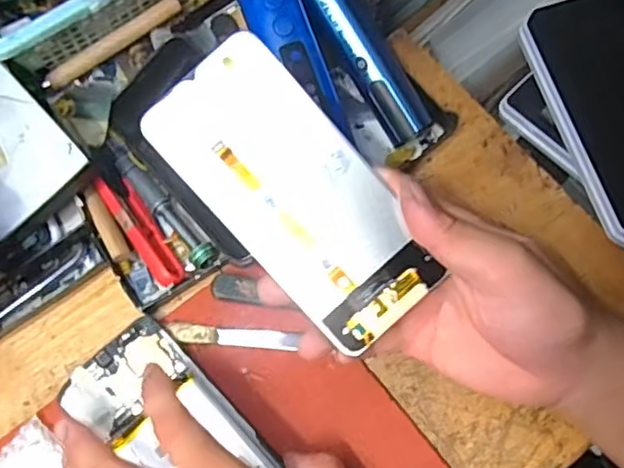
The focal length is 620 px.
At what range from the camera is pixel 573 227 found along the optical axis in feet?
1.28

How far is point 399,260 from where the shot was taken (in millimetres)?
304

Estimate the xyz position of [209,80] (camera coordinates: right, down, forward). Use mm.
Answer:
(-50, -75, 308)

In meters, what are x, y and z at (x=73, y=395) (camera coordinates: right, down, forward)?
(-0.136, 0.093, 0.360)

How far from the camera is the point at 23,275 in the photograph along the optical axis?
384 millimetres

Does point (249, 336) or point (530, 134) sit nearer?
point (249, 336)

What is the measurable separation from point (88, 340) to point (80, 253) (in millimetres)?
54

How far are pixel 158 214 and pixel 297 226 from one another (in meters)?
0.12

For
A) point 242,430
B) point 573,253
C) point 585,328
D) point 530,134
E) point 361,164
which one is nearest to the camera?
point 585,328

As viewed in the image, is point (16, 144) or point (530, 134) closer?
point (16, 144)

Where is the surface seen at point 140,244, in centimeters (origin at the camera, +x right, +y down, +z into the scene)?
(-10.3, 0.7, 37.9)

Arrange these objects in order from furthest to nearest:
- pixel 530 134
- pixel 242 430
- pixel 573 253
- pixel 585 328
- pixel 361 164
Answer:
pixel 530 134 → pixel 573 253 → pixel 242 430 → pixel 361 164 → pixel 585 328

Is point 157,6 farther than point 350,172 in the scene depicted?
Yes

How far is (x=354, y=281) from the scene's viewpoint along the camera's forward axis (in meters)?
0.31

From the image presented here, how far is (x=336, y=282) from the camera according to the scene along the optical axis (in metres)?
0.31

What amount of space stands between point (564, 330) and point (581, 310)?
0.45 inches

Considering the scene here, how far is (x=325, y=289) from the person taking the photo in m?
0.31

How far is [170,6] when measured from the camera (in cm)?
41.9

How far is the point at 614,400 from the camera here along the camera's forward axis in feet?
0.96

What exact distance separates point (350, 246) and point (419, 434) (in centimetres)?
12.7

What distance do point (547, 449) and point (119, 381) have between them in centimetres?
25.2

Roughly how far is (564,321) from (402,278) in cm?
7.7

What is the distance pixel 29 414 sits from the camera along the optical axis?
14.55 inches
